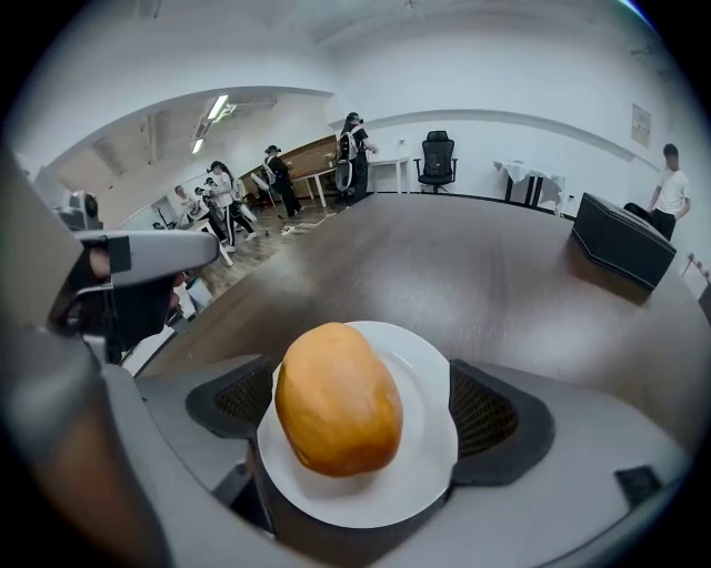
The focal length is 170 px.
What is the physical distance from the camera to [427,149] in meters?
2.348

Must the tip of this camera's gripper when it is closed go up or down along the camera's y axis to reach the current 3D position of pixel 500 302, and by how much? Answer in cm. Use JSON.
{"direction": "up", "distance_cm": 2.7}

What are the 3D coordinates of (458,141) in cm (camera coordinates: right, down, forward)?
(169.0, -231.2, 211.7)

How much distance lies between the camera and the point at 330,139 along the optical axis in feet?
10.541

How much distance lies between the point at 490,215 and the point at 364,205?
34.8 cm

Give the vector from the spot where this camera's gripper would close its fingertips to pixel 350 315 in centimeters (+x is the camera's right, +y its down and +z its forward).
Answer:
(-0.1, -1.1, 8.6)

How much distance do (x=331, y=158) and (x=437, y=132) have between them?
2.379m

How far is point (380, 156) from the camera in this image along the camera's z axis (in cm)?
300.9

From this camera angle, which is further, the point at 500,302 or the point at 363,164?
the point at 363,164

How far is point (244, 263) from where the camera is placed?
241.8 cm

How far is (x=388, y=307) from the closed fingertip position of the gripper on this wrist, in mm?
95

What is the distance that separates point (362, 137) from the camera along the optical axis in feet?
7.116

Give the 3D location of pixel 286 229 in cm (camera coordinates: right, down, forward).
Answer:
(-137.7, -96.4, 305.6)

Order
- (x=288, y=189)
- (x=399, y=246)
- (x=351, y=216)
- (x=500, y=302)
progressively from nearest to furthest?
(x=500, y=302)
(x=399, y=246)
(x=351, y=216)
(x=288, y=189)

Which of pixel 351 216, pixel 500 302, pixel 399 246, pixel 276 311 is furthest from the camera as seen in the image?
pixel 351 216

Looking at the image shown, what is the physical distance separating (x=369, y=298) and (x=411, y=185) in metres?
3.626

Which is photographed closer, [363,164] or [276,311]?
[276,311]

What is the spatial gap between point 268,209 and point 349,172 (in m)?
4.075

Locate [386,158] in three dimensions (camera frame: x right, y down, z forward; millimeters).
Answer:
(578, -2447, 2972)

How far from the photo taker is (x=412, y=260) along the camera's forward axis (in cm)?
24.5

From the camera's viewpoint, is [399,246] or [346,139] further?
[346,139]

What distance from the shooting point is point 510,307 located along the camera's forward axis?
0.148 m

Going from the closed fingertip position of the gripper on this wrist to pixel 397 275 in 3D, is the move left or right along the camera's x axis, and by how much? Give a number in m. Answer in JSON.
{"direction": "right", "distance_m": 0.061}

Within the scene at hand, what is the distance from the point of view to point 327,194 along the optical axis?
14.255 feet

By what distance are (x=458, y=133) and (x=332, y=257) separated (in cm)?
340.2

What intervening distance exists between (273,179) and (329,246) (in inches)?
145.24

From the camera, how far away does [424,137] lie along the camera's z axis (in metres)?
2.351
